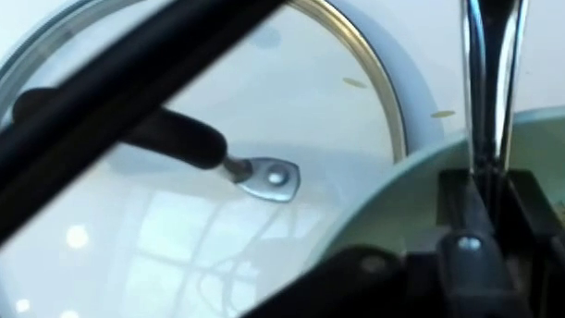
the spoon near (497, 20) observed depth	0.156 meters
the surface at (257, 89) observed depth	0.258 meters
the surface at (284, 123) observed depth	0.251 meters
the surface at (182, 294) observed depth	0.240 meters
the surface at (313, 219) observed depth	0.238 meters
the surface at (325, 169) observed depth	0.243 meters
